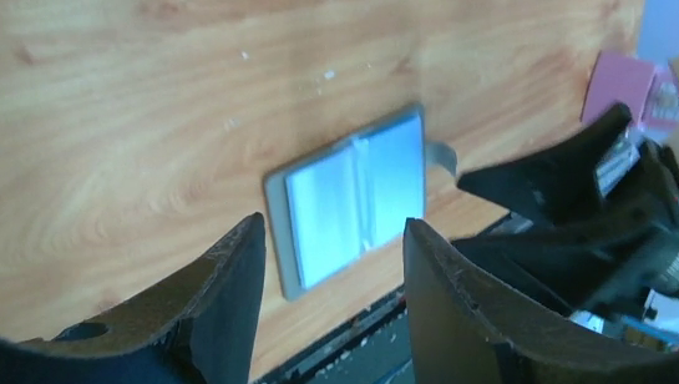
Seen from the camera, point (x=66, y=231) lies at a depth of 27.2 centimetres.
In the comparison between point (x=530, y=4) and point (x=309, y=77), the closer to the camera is point (x=309, y=77).
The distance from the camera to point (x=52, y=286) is 27.6 centimetres.
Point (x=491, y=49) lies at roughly 48.9 centimetres from the camera.
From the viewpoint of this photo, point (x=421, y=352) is 11.7 centimetres away.
